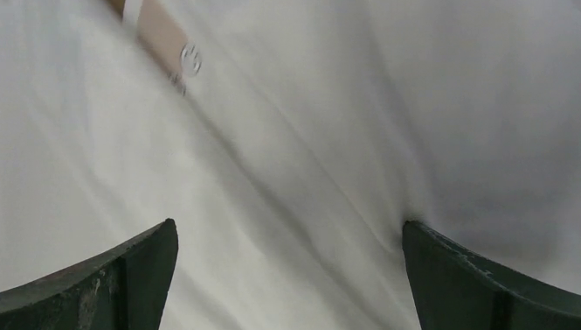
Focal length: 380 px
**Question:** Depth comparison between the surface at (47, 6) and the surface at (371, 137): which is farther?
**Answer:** The surface at (47, 6)

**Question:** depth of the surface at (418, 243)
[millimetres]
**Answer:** 130 millimeters

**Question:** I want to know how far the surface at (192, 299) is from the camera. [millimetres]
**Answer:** 220 millimeters

